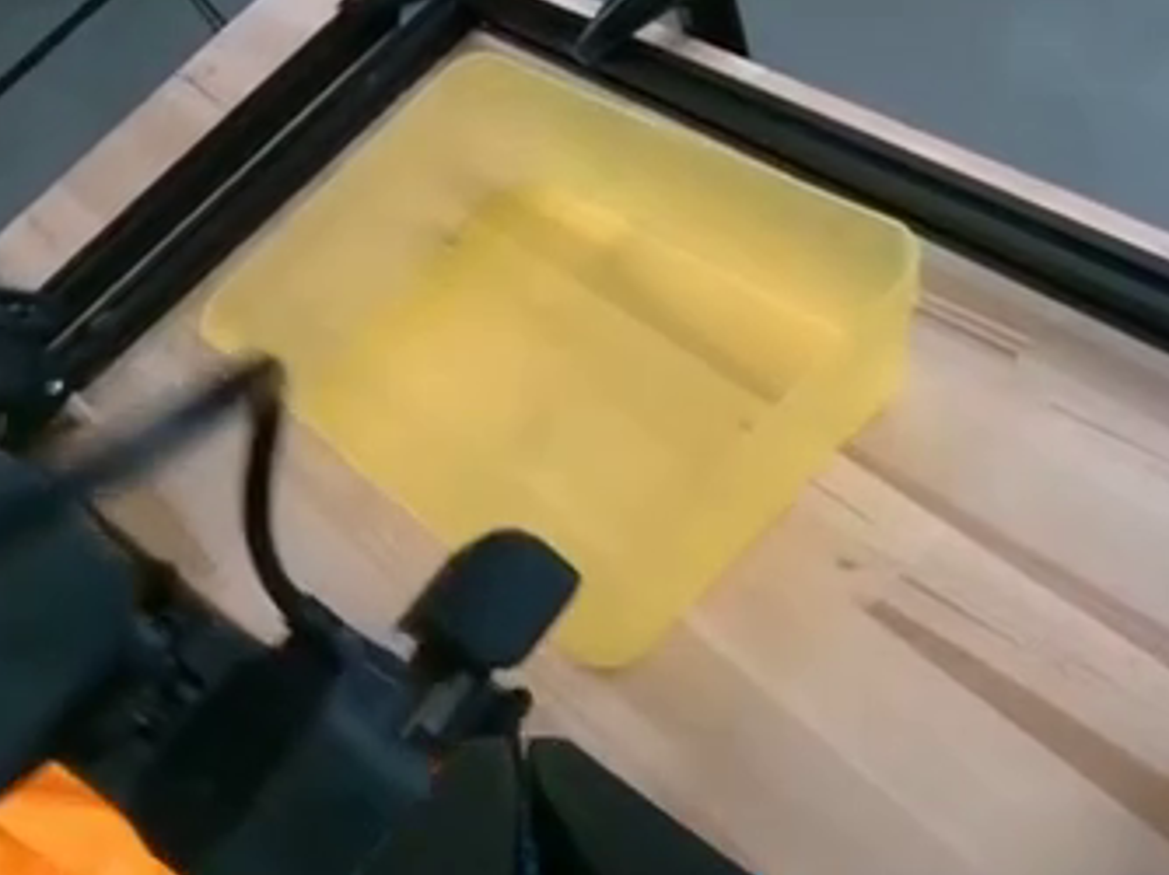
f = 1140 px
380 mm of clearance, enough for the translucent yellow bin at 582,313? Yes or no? Yes
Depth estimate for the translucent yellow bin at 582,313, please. About 51.0 cm
